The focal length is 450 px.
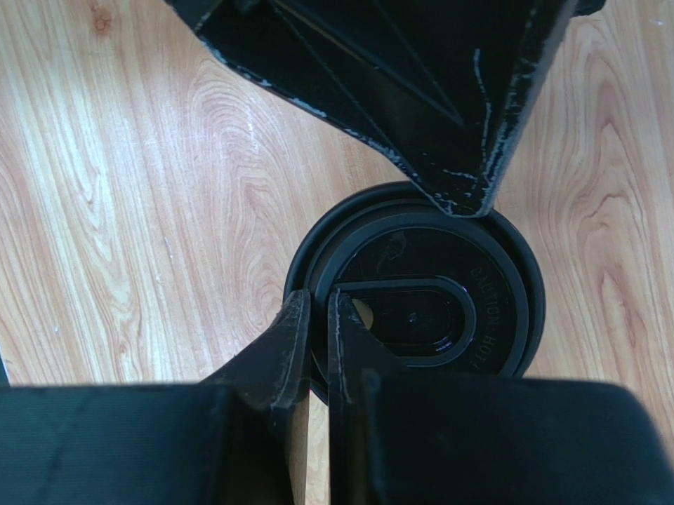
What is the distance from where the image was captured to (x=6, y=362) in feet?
0.861

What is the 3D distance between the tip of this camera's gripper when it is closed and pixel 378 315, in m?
0.025

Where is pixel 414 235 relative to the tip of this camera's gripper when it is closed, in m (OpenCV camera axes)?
(0.034, -0.022, 0.007)

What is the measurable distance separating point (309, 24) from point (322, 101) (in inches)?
0.81

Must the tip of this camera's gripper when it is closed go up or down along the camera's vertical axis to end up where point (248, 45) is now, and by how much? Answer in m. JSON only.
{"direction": "up", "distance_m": 0.056}

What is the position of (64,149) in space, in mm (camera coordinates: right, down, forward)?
(-157, -59, 251)

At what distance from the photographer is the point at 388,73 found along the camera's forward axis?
0.265 ft

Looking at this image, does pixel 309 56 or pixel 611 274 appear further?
pixel 611 274

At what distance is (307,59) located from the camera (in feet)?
0.300

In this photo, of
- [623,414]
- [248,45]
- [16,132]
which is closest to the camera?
[623,414]

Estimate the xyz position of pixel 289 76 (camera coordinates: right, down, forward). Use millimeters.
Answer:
(-10, -35, 90)

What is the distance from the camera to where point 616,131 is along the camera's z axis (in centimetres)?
25.6

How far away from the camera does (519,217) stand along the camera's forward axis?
259 millimetres

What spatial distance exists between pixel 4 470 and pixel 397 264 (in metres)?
0.135

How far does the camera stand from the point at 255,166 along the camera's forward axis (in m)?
0.254

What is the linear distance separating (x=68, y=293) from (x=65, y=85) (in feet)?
0.394

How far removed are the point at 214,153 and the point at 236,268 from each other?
0.219ft

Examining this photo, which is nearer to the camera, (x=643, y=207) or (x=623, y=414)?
(x=623, y=414)

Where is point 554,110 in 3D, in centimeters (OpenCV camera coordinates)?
(12.0, -7.9, 25.4)

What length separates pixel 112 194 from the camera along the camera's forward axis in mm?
254

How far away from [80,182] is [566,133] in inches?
10.88

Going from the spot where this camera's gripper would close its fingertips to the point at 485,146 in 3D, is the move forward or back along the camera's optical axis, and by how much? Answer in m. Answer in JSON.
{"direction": "back", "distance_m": 0.058}

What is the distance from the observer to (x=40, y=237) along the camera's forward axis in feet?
0.839

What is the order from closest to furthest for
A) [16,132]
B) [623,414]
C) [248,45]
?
1. [623,414]
2. [248,45]
3. [16,132]

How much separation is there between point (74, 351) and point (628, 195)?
33.3 centimetres

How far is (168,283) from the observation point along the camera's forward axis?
260 millimetres

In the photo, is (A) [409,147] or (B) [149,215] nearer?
(A) [409,147]
